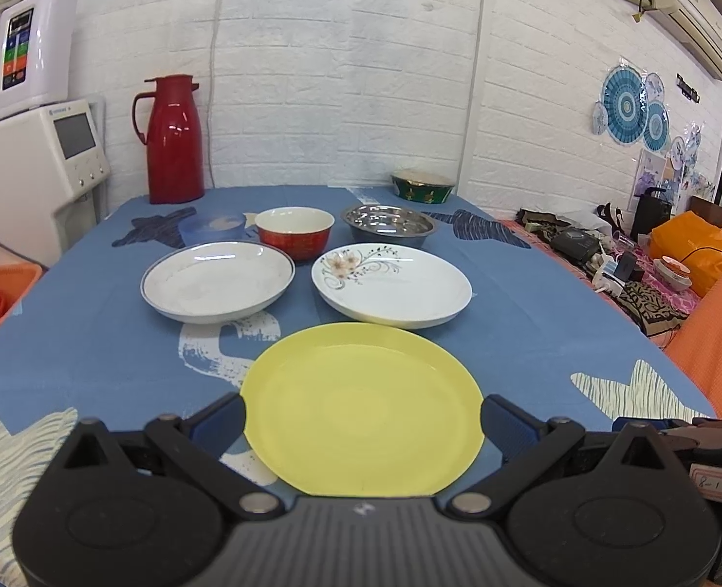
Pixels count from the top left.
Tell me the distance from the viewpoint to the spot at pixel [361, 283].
443mm
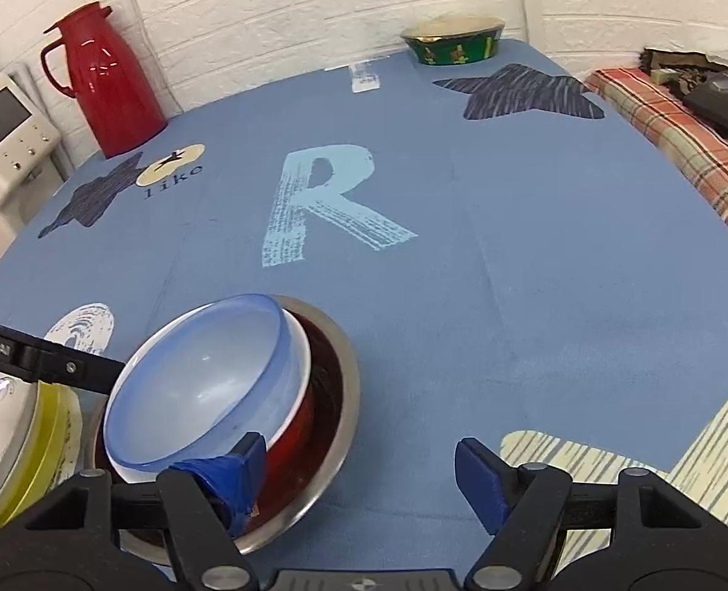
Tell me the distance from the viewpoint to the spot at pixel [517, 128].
426mm
